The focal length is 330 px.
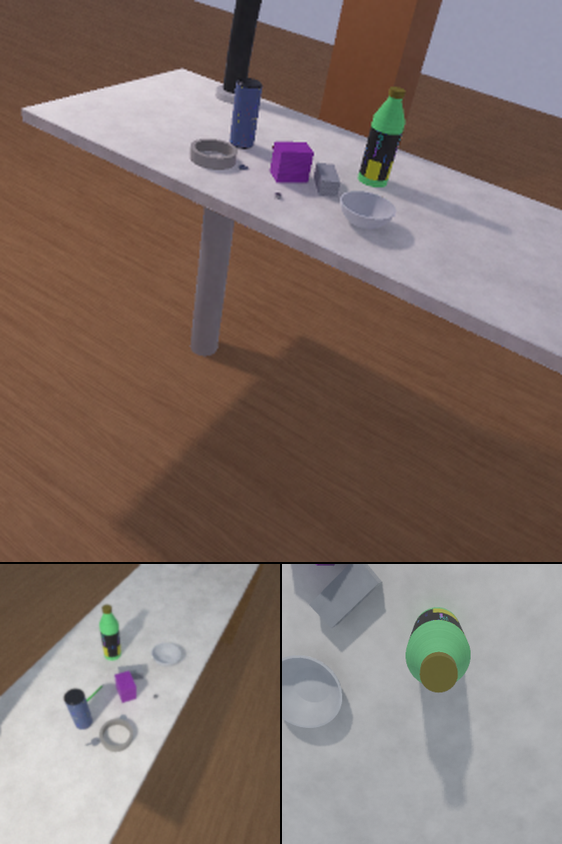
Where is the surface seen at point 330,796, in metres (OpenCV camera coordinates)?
(-0.150, 0.153, 0.540)

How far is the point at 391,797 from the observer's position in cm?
53.7

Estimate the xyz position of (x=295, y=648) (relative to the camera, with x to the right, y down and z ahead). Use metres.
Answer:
(-0.170, -0.075, 0.448)

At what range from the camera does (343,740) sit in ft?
1.638

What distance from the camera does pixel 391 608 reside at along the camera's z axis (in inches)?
16.70

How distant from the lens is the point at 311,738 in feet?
1.639

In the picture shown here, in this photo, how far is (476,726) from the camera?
0.483 metres

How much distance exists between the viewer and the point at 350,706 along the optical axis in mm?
478

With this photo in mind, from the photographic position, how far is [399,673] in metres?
0.456

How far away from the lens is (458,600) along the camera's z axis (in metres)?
0.417

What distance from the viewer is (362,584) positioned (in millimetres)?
385
